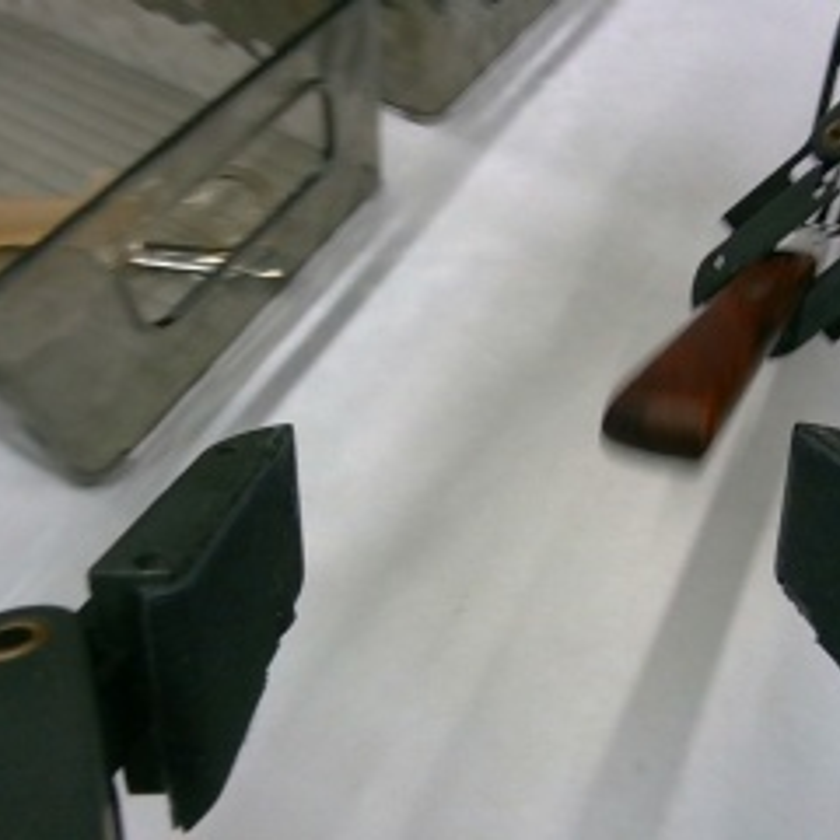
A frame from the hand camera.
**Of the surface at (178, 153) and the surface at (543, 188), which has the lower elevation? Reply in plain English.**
It's the surface at (543, 188).

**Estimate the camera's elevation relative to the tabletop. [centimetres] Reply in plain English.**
The camera is at 19.0 cm.

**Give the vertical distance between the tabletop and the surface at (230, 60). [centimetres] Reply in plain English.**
It's 2.4 cm up.

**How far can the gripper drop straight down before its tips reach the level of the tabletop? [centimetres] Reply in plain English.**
I'd estimate 9.1 cm.

